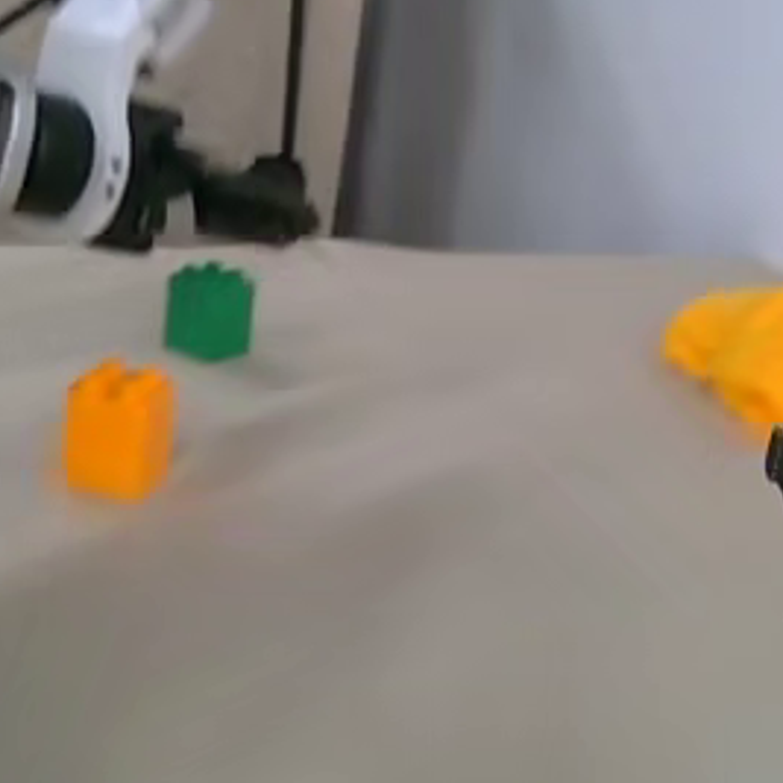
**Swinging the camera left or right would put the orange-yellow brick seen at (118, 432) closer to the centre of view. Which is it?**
left

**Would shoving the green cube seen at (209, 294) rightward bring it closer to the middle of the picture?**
yes

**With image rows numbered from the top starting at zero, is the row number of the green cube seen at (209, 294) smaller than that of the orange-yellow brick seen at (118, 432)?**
yes

